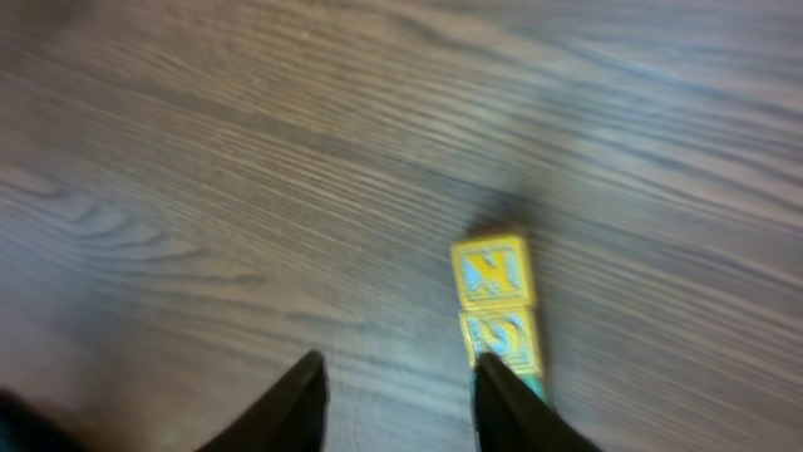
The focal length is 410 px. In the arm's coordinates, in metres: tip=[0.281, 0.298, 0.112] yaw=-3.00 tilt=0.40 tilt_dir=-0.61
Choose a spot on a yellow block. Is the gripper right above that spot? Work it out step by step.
Yellow block: at (489, 258)
Where the gripper would land: (459, 275)
Gap right in the image ≈ 0.013 m
Gap up in the image ≈ 0.009 m
Image right, in the arm's axes = (cos(yaw), sin(yaw)) = (cos(-3.00), sin(-3.00)) = (-0.990, -0.141)
Image up, in the arm's axes = (-sin(yaw), cos(yaw)) = (0.141, -0.990)
Move = gap right * image right + gap up * image up = 0.013 * (-0.990, -0.141) + 0.009 * (0.141, -0.990) = (-0.012, -0.011) m
Target = tip + move = (0.281, 0.298) + (-0.012, -0.011) = (0.269, 0.287) m
Length of the move = sqrt((-0.012)^2 + (-0.011)^2) = 0.016 m
Lined up (within 0.02 m)? 0.016 < 0.02, so yes
